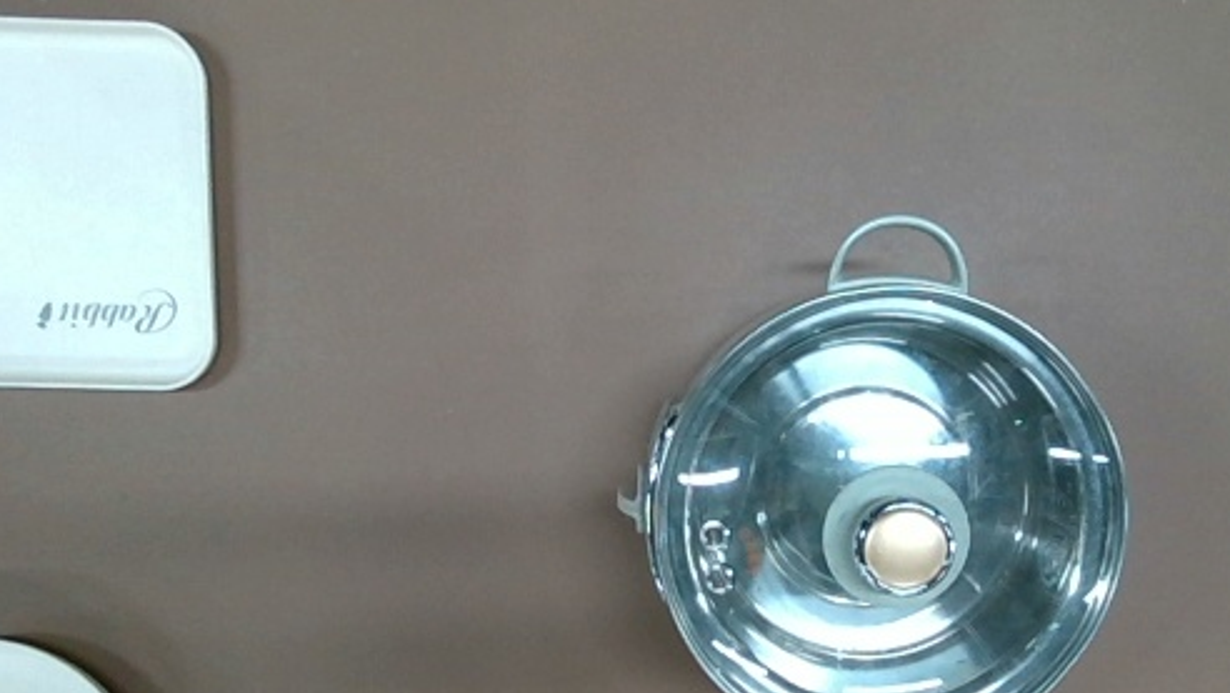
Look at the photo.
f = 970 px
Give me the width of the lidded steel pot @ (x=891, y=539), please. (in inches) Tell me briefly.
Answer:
Edge to edge, the lidded steel pot @ (x=891, y=539) spans 9.5 in.
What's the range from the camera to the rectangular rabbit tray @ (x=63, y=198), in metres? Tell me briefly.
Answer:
The rectangular rabbit tray @ (x=63, y=198) sits 0.593 m from the camera.
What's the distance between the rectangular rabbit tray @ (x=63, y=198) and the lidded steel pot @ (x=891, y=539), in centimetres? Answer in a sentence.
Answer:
A straight line from the rectangular rabbit tray @ (x=63, y=198) to the lidded steel pot @ (x=891, y=539) would be 55.0 cm long.
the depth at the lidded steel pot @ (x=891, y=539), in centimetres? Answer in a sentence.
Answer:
The distance between the lens and the lidded steel pot @ (x=891, y=539) is 44.1 cm.
